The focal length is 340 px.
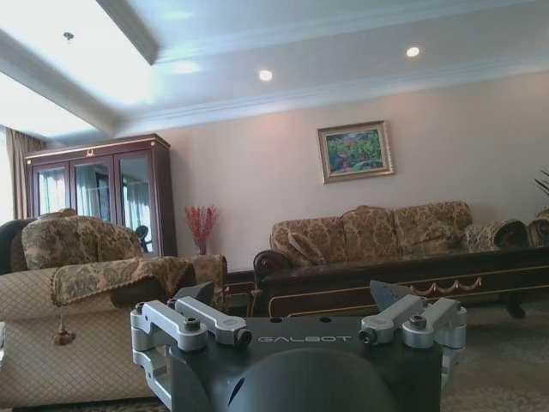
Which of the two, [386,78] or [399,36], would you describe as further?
[386,78]

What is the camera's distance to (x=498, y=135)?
3.544 metres

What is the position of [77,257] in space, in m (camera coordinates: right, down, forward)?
(-0.987, 0.232, 1.670)

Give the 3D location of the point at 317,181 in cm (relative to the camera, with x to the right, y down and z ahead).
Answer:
(45.3, -31.3, 366.9)

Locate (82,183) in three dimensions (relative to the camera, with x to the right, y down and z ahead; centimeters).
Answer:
(-204.2, -28.7, 354.8)

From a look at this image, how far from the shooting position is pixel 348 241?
3.274 meters

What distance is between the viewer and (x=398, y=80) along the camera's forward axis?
370.4 cm

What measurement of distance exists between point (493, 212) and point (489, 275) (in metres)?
2.293

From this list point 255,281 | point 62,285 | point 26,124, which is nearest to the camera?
point 62,285

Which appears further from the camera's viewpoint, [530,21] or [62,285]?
[530,21]

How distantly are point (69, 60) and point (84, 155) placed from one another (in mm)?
1028

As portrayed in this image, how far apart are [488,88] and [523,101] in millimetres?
379

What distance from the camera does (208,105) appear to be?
385.0 centimetres

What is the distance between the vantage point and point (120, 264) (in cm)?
139.9

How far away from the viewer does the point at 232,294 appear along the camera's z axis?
9.343 ft

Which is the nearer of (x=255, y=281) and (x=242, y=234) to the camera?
(x=255, y=281)

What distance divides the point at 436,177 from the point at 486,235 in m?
1.066

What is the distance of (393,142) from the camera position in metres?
3.646

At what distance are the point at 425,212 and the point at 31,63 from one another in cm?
367.3

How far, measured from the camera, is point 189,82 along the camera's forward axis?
11.060 ft

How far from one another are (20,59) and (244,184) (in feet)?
7.187

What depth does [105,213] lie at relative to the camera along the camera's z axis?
11.436ft

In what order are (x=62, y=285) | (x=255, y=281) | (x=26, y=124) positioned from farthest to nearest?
(x=26, y=124)
(x=255, y=281)
(x=62, y=285)
